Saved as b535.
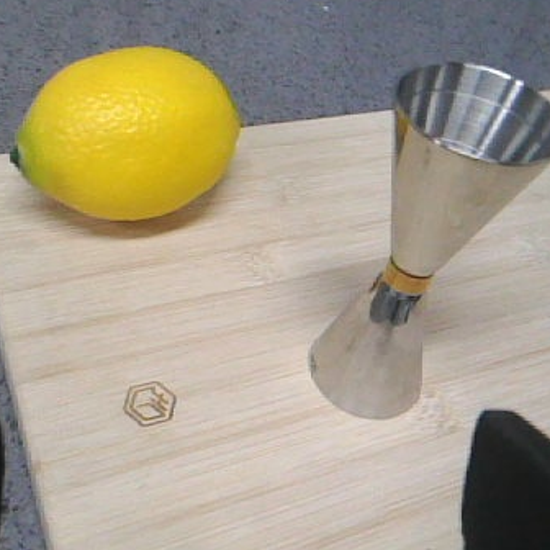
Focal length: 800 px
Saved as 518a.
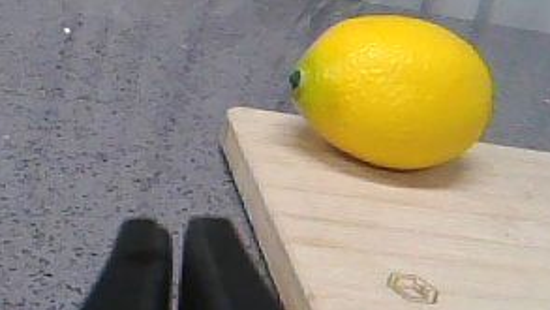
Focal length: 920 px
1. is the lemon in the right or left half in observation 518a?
Right
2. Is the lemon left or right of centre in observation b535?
Left
